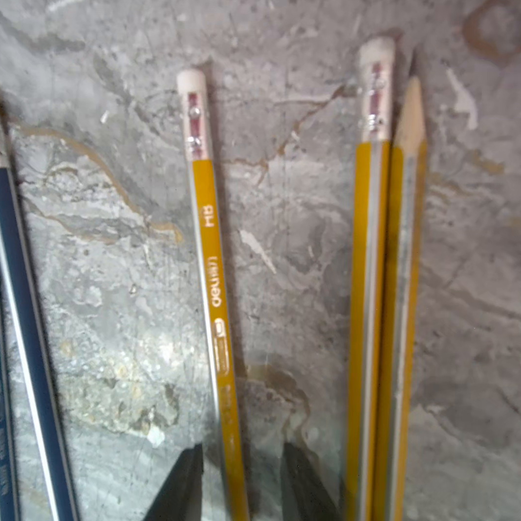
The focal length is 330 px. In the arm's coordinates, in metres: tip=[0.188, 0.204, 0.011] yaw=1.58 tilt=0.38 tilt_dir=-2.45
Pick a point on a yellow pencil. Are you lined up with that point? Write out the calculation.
Yellow pencil: at (408, 157)
Where the gripper would land: (251, 453)
Error right in the picture ~ 0.037 m
Error up in the picture ~ 0.079 m
Picture right, in the arm's axes = (cos(yaw), sin(yaw)) = (cos(1.58), sin(1.58)) = (-0.009, 1.000)
Picture up, in the arm's axes = (-sin(yaw), cos(yaw)) = (-1.000, -0.009)
Move = error right * picture right + error up * picture up = 0.037 * (-0.009, 1.000) + 0.079 * (-1.000, -0.009) = (-0.079, 0.036) m
Goal = tip + move = (0.188, 0.204) + (-0.079, 0.036) = (0.109, 0.240) m
Distance to move = sqrt((-0.079)**2 + 0.036**2) = 0.087 m
Lined up (within 0.02 m)? 0.087 >= 0.02, so no
